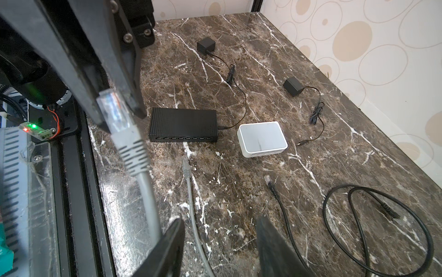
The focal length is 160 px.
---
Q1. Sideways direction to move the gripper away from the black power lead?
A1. left

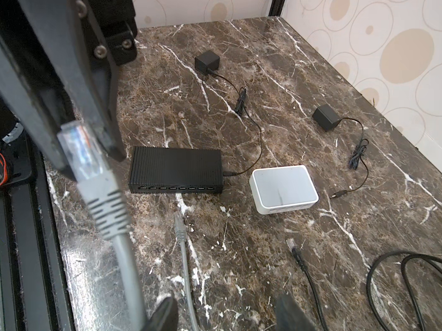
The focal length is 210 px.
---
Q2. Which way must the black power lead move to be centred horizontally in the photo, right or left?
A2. left

